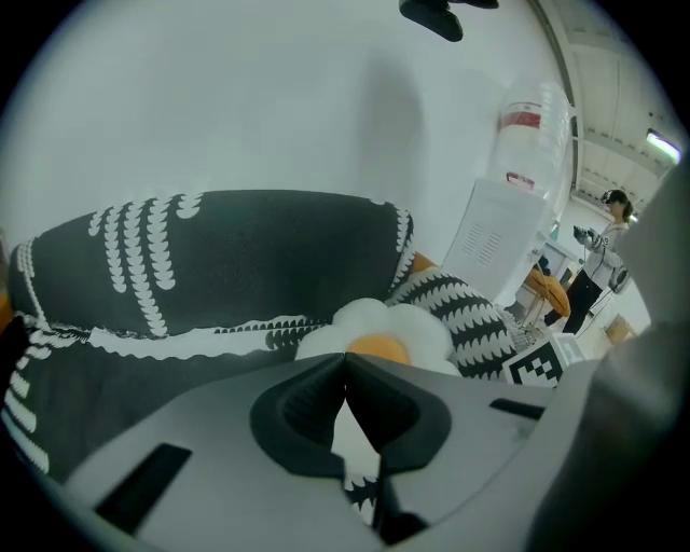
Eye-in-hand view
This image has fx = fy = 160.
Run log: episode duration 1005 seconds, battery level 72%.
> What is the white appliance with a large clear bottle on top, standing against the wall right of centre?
A water dispenser
> distance the pillow located at (377, 328) and pixel (279, 224)
[millimeters] Answer in JSON.
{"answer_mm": 282}
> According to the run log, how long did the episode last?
The episode lasted 1005 seconds.
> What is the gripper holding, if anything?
Nothing
> Answer this for the image: pixel (205, 178) closer to the camera than the white appliance located at (491, 242)? Answer in JSON.
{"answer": true}
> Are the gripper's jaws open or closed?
The gripper is closed.
